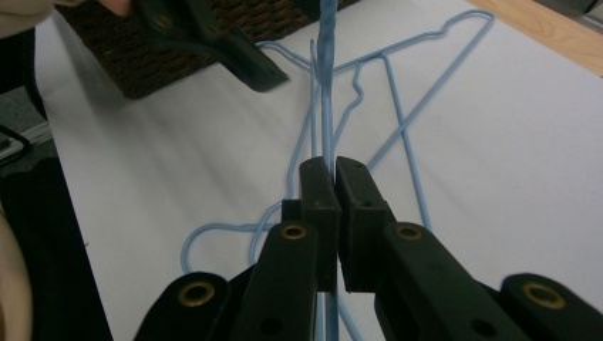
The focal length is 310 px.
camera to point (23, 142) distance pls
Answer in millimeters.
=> Looks like 1154 millimeters.
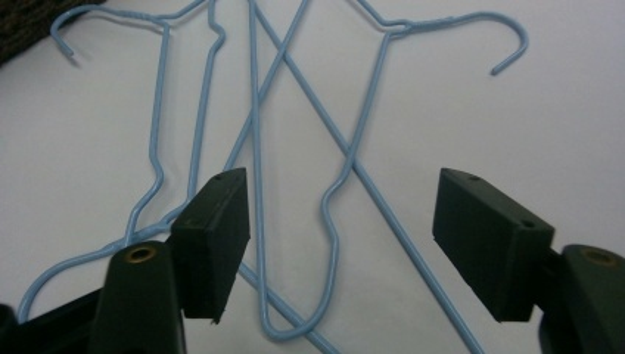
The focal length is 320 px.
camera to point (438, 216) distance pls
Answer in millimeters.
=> Looks like 101 millimeters.
